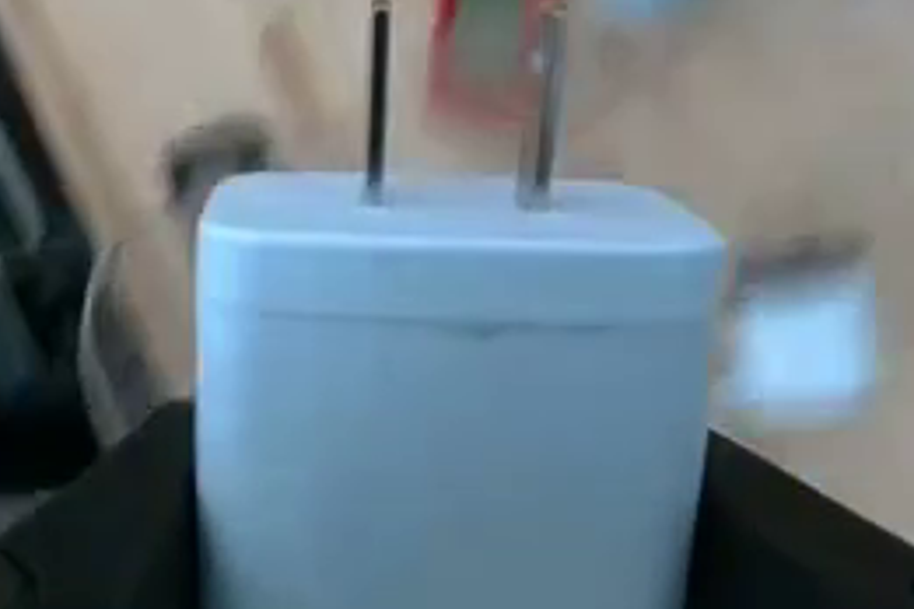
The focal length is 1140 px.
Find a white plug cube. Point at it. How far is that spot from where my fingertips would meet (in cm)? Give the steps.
Where the fingertips would meet: at (427, 454), depth ~ 10.9 cm
White plug cube: at (460, 498), depth ~ 7.2 cm
Ahead = object depth - fingertip depth = 7.2 - 10.9 = -3.7 cm
Right of the fingertips ~ -0.1 cm
Down from the fingertips ~ -0.3 cm
Straight-line distance = sqrt(ahead**2 + right**2 + down**2) = sqrt((-3.7)**2 + (-0.1)**2 + (-0.3)**2) = 3.7 cm
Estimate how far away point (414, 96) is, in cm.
34.7
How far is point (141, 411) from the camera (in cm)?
41.0
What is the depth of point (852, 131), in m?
0.283
